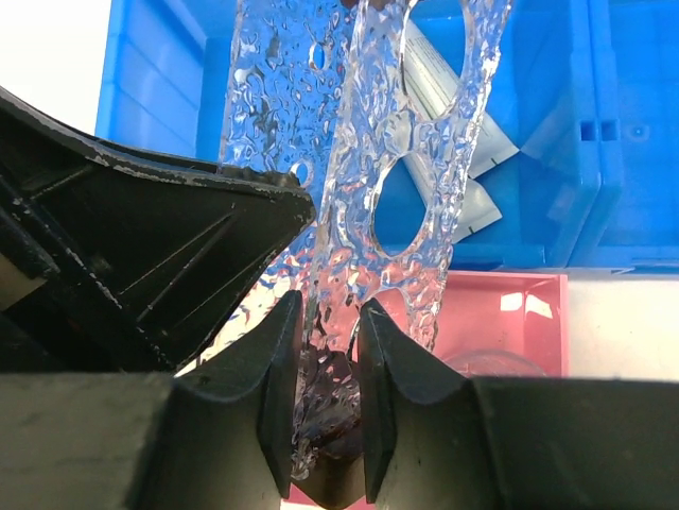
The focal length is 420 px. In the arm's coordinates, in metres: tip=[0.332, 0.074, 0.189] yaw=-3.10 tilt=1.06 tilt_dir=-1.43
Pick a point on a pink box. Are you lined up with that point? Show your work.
Pink box: pixel (503, 321)
Spot straight below the gripper: (329, 306)
Gap right in the image ≈ 0.099 m
Gap up in the image ≈ -0.001 m
Image right, in the arm's axes = (cos(yaw), sin(yaw)) = (cos(-3.10), sin(-3.10)) = (-0.999, -0.042)
Image up, in the arm's axes = (-sin(yaw), cos(yaw)) = (0.042, -0.999)
Move = gap right · image right + gap up · image up = 0.099 · (-0.999, -0.042) + (-0.001) · (0.042, -0.999) = (-0.099, -0.003) m
Goal = tip + move = (0.332, 0.074) + (-0.099, -0.003) = (0.233, 0.071) m
Length of the move = √((-0.099)² + (-0.003)²) = 0.099 m
Lined up (within 0.02 m)? 0.099 ≥ 0.02, so no
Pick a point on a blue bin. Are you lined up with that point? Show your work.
Blue bin: pixel (166, 66)
Spot straight below the gripper: (329, 306)
Gap right in the image ≈ -0.159 m
Gap up in the image ≈ 0.199 m
Image right, in the arm's axes = (cos(yaw), sin(yaw)) = (cos(-3.10), sin(-3.10)) = (-0.999, -0.042)
Image up, in the arm's axes = (-sin(yaw), cos(yaw)) = (0.042, -0.999)
Move = gap right · image right + gap up · image up = -0.159 · (-0.999, -0.042) + 0.199 · (0.042, -0.999) = (0.167, -0.192) m
Goal = tip + move = (0.332, 0.074) + (0.167, -0.192) = (0.499, -0.118) m
Length of the move = √(0.167² + (-0.192)²) = 0.254 m
Lined up (within 0.02 m)? 0.254 ≥ 0.02, so no
